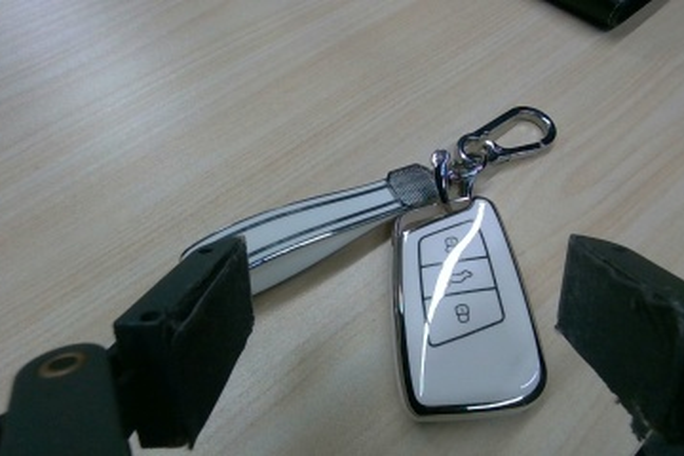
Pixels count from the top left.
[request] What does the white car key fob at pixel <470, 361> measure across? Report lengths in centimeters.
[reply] I'd put it at 3.8cm.
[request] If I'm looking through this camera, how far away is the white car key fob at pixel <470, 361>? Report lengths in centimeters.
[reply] 11.2cm or so.
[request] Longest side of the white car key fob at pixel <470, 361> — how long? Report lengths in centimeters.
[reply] Around 5.7cm long.
